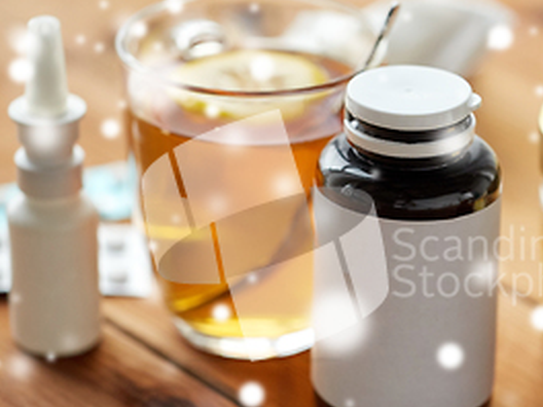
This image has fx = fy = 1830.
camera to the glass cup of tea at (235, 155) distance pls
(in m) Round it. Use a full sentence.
Seen from the camera, the glass cup of tea at (235, 155) lies at a depth of 0.60 m.
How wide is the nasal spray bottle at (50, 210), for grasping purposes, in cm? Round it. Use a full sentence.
The real-world width of the nasal spray bottle at (50, 210) is close to 3 cm.
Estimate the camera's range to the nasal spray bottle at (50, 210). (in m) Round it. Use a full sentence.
From the viewpoint of this photo, the nasal spray bottle at (50, 210) is 0.61 m away.
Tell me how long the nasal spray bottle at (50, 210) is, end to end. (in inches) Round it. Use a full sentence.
Judging from the image, the nasal spray bottle at (50, 210) is about 4 in long.
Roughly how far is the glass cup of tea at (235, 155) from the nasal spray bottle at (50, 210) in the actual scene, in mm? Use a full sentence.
The vector from the glass cup of tea at (235, 155) to the nasal spray bottle at (50, 210) has a length of 67 mm.
